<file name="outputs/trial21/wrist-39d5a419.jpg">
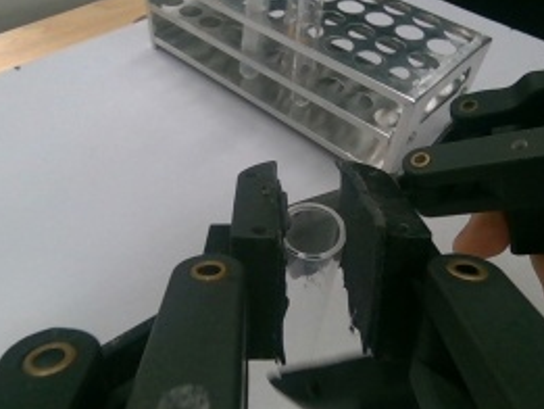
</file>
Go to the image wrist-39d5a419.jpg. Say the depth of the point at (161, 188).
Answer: about 289 mm
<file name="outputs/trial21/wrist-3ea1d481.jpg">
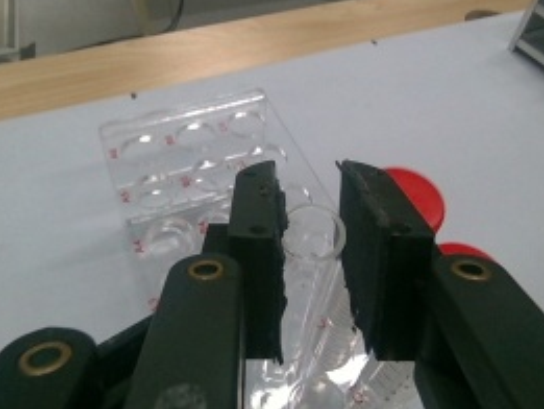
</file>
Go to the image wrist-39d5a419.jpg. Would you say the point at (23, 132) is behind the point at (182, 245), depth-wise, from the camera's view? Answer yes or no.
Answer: yes
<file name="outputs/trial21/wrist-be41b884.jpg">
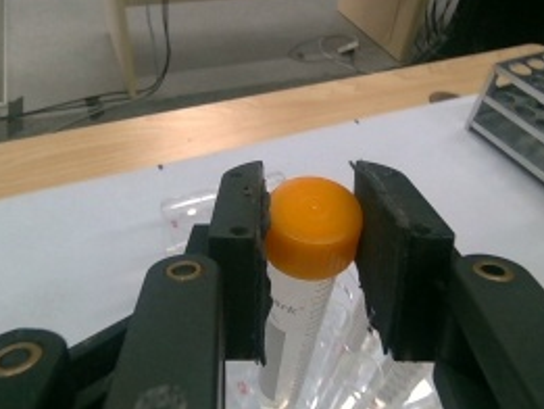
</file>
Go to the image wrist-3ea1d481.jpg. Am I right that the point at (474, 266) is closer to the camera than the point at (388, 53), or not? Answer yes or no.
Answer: yes
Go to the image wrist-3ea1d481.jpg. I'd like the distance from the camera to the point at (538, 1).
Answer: about 340 mm
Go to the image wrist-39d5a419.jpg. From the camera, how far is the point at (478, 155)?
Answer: about 99 mm
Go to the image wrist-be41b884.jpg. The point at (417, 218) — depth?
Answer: about 83 mm
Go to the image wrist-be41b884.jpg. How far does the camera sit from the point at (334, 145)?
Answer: about 425 mm
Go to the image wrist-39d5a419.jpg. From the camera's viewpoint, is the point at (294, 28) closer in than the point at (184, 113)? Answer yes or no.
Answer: yes
